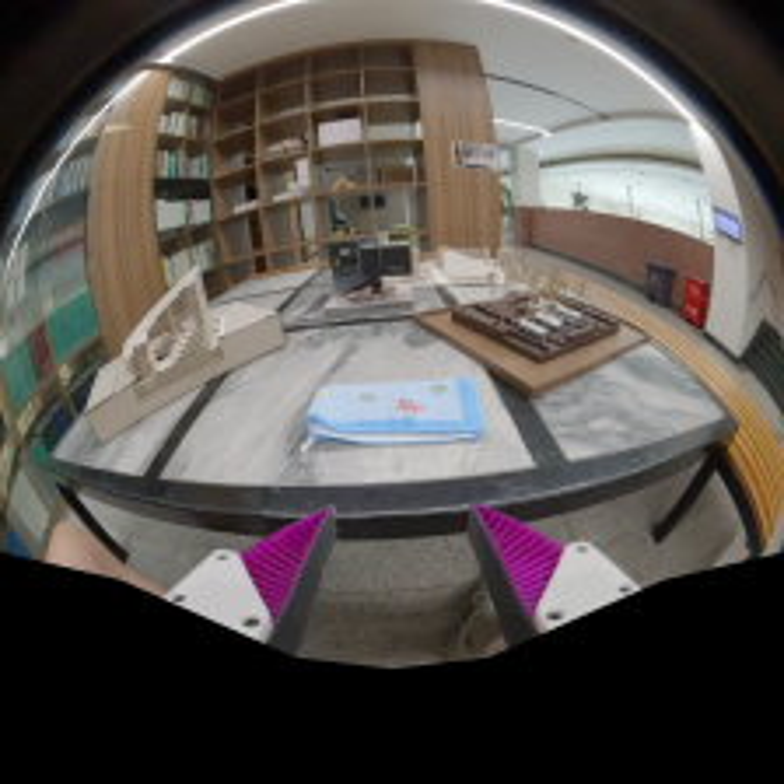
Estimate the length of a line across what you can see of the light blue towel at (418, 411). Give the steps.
Actual span ≈ 24.8 cm
Edge pixels: (308, 414), (480, 410)
Apparent span = sqrt((480 - 308)^2 + (414 - 410)^2) = 172 px
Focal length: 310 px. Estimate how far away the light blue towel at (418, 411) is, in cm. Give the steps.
Depth = focal length * actual span / apparent span = 310 * 24.8 / 172 = 44.7 cm
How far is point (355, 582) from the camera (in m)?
0.683
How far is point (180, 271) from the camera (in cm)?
194.0
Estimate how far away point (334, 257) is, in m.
0.998
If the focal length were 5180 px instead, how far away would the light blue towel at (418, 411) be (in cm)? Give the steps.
Depth = focal length * actual span / apparent span = 5180 * 24.8 / 172 = 746.9 cm
